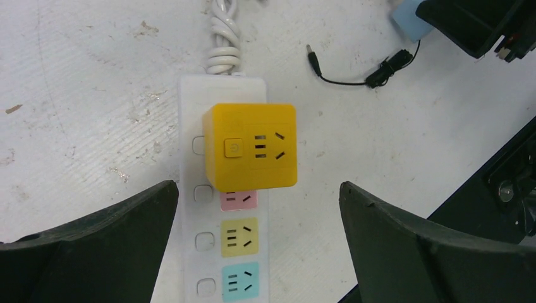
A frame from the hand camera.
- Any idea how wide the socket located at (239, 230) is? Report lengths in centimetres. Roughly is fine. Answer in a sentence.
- The socket located at (239, 230) has a width of 3cm.
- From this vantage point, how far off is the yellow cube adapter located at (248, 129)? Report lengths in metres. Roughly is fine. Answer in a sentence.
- The yellow cube adapter located at (248, 129) lies at roughly 0.18m from the camera.
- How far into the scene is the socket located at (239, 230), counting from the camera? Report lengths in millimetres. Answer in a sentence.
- The camera is separated from the socket located at (239, 230) by 247mm.
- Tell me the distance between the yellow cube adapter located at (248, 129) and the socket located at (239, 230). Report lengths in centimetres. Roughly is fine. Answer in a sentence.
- The vector from the yellow cube adapter located at (248, 129) to the socket located at (239, 230) has a length of 11cm.
